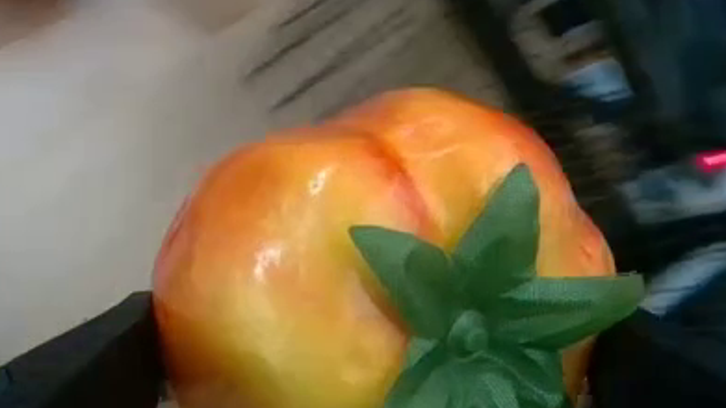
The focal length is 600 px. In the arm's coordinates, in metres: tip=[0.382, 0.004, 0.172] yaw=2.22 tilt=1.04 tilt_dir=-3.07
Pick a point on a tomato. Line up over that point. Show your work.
Tomato: at (379, 312)
Where the gripper would land: (356, 320)
Gap right in the image: about -0.016 m (measured parallel to the ground, though from here the point appears right of the landing spot)
Gap up in the image: about -0.007 m
Image right, in the arm's axes = (cos(yaw), sin(yaw)) = (cos(2.22), sin(2.22)) = (-0.605, 0.797)
Image up, in the arm's axes = (-sin(yaw), cos(yaw)) = (-0.797, -0.605)
Move = gap right * image right + gap up * image up = -0.016 * (-0.605, 0.797) + (-0.007) * (-0.797, -0.605) = (0.015, -0.009) m
New position = tip + move = (0.382, 0.004) + (0.015, -0.009) = (0.397, -0.005) m
Distance to move = sqrt(0.015^2 + (-0.009)^2) = 0.017 m
Already lined up (within 0.02 m)? 0.017 < 0.02, so yes
